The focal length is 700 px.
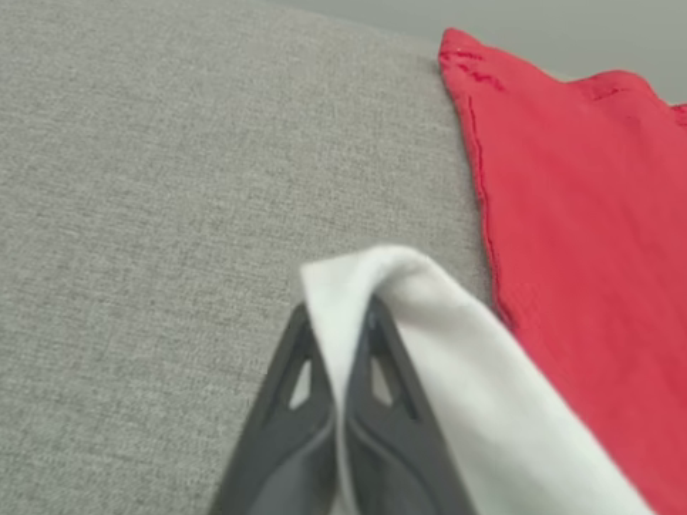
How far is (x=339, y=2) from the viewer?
62.5 centimetres

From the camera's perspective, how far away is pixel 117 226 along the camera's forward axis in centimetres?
20.9

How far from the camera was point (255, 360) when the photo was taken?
184 millimetres

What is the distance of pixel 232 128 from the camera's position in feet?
0.855

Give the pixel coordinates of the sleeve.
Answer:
[541, 492]

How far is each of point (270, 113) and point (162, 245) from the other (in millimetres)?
90

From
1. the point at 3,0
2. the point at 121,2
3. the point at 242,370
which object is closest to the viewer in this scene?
the point at 242,370

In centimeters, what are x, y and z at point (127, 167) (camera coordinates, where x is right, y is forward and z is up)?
(-7.3, 23.1, 3.0)

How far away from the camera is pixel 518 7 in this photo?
0.617 meters

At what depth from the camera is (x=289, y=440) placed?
0.245 ft

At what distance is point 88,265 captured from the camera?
195 millimetres

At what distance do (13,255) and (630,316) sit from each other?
0.190 m

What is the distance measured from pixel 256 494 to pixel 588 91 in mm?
338

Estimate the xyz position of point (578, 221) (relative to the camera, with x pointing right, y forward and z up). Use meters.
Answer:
(0.085, 0.256, 0.013)

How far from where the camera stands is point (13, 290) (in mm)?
184

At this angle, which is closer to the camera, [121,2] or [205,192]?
[205,192]

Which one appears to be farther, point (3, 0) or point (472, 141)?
point (3, 0)

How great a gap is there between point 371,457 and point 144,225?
155 mm
